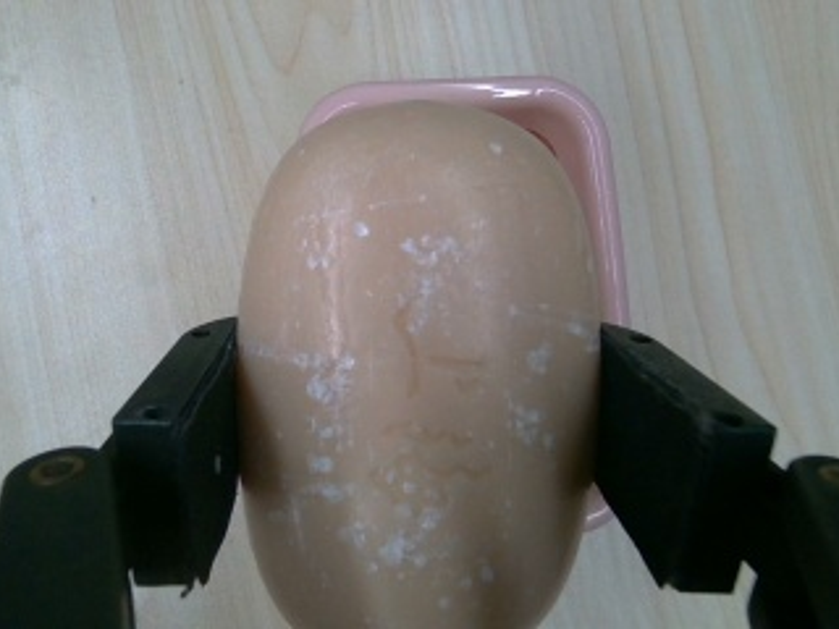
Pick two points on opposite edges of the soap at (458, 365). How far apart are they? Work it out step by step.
Real size ~ 5.1 cm
Edges: (239, 365), (596, 365)
Size in pixels = 596 - 239 = 357 px
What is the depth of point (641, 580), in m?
0.18
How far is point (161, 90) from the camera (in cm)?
17.7
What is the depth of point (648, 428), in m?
0.07
